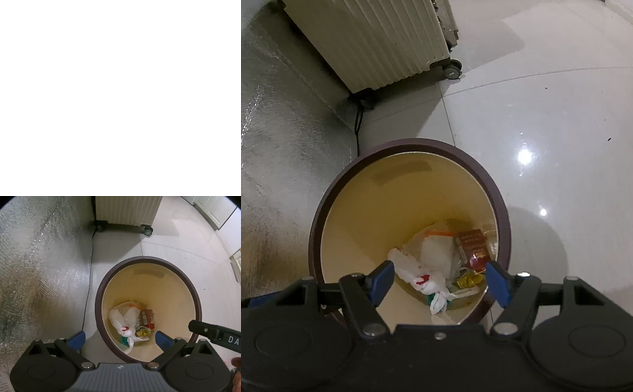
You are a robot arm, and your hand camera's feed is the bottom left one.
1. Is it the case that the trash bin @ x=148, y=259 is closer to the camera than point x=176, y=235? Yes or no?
yes
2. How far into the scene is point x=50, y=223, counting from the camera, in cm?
approx. 12.6 cm
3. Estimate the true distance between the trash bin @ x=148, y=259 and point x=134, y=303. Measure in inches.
approx. 9.1 in
